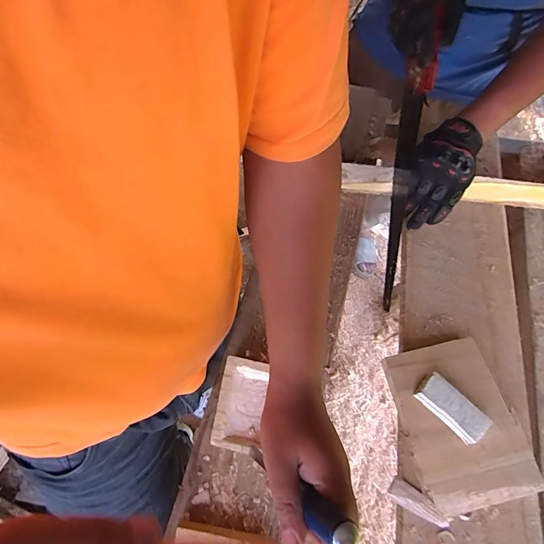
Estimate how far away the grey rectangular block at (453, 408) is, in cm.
50.3
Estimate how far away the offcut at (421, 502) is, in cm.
48.9
